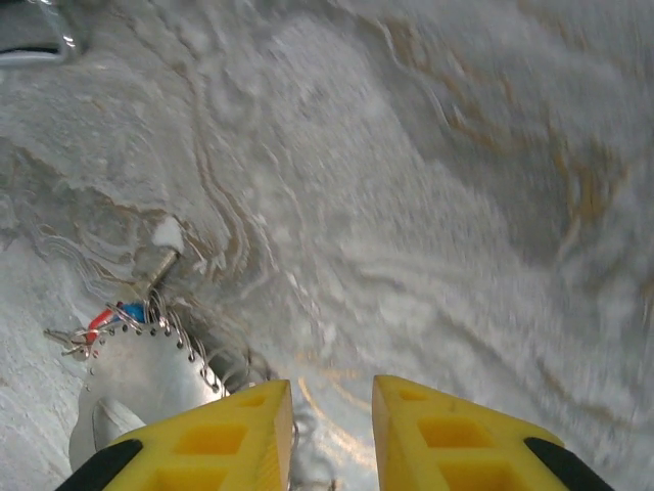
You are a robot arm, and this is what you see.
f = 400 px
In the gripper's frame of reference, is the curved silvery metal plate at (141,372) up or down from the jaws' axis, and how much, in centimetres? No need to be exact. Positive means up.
-8

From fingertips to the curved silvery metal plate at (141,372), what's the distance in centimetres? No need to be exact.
16

